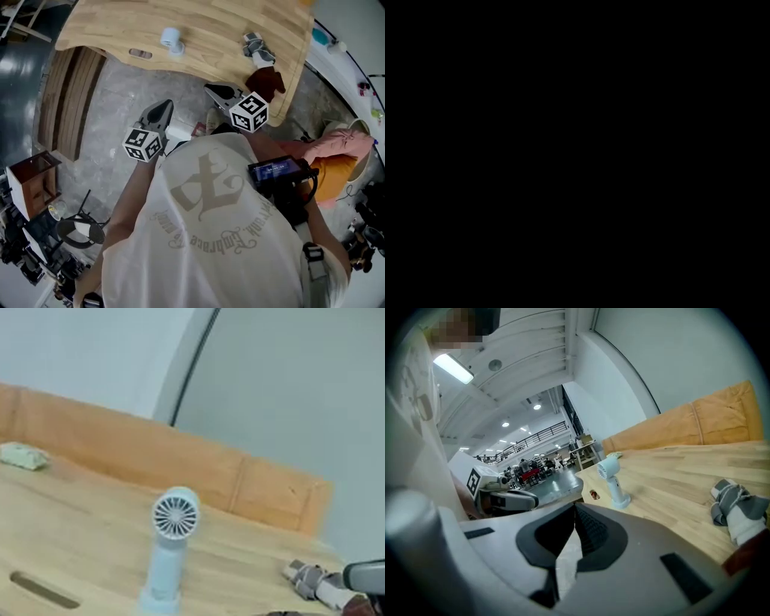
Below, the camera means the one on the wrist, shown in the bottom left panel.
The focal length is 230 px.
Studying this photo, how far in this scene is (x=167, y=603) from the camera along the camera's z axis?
29.9cm

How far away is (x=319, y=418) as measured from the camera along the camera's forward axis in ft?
3.59

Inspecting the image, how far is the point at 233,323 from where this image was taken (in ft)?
3.93

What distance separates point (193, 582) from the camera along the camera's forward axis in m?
0.39

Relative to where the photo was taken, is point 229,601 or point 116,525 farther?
point 116,525

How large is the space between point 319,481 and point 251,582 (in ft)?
2.21

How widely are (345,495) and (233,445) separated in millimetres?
693

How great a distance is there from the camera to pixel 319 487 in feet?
2.94

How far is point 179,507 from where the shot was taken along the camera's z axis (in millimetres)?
282

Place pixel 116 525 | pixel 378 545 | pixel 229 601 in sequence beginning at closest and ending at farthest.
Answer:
pixel 229 601
pixel 116 525
pixel 378 545

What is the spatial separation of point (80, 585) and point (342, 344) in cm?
150.0

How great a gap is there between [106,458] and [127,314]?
0.69 metres

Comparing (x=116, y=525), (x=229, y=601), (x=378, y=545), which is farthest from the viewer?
(x=378, y=545)

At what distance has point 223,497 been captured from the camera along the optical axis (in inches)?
37.97

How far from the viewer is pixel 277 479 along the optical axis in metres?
0.93

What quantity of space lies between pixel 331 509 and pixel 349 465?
0.932 ft

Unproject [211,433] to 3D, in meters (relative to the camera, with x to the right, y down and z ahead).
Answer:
(0.095, -0.152, 1.231)

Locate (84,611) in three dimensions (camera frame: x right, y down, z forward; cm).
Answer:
(-15.7, 18.6, 27.4)

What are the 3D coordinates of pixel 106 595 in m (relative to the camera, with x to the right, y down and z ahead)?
(-0.139, 0.186, 0.312)

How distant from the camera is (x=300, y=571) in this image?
424mm

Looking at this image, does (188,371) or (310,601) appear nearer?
(310,601)

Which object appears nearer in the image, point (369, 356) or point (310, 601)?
point (310, 601)

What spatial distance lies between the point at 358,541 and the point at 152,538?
120.7 cm
